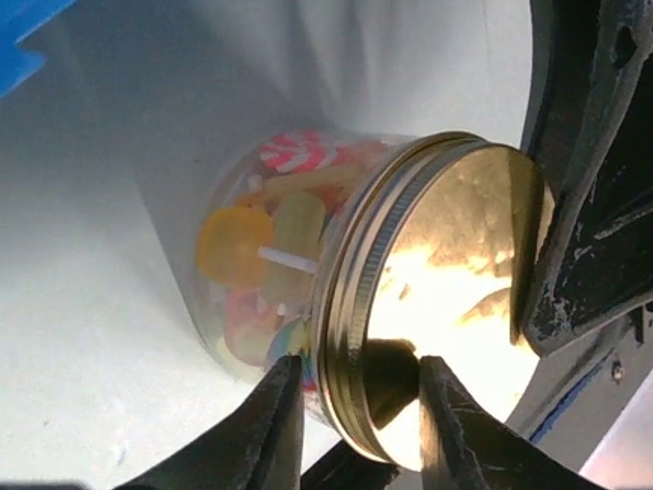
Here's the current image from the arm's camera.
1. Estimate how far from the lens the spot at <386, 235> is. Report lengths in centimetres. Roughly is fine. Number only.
13
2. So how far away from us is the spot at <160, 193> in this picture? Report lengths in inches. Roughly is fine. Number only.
6
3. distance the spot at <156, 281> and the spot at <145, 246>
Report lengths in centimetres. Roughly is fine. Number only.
1
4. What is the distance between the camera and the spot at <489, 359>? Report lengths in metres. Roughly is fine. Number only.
0.16
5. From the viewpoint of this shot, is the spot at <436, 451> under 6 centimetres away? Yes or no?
No.
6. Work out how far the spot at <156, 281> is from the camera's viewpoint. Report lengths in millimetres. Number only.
168
